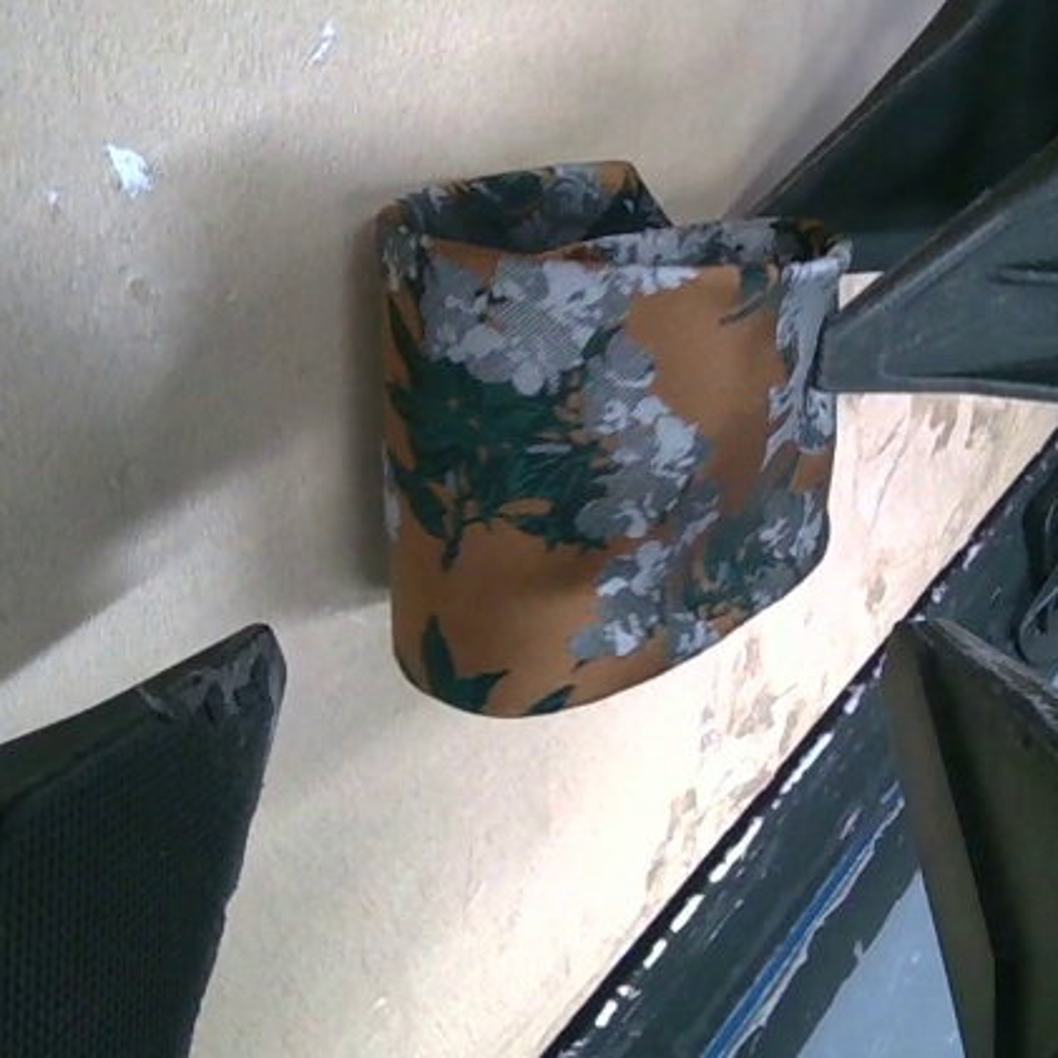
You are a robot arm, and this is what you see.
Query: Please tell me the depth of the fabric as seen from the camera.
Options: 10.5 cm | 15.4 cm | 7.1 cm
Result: 15.4 cm
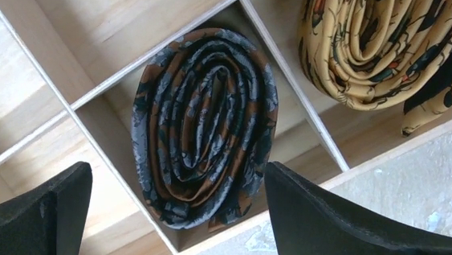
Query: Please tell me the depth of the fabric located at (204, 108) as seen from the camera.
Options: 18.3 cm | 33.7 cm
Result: 18.3 cm
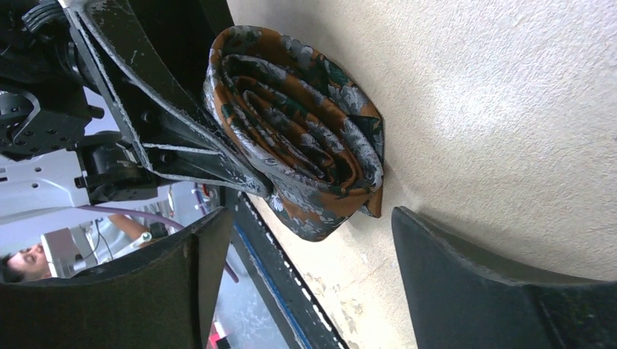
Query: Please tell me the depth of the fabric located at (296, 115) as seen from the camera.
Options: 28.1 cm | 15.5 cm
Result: 15.5 cm
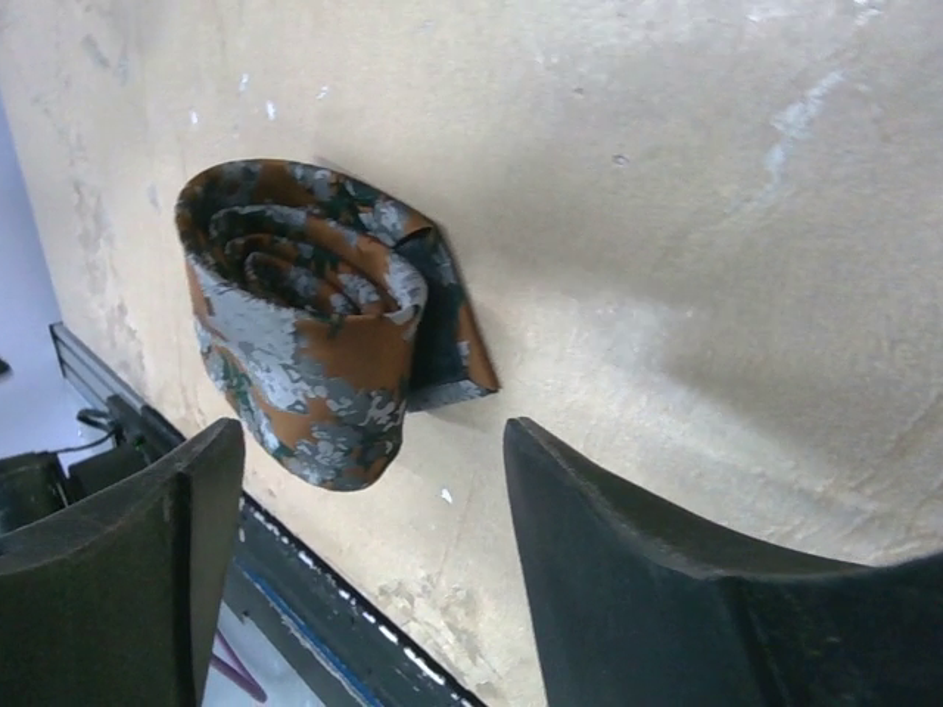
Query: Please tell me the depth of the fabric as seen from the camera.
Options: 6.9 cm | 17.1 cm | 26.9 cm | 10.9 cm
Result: 17.1 cm
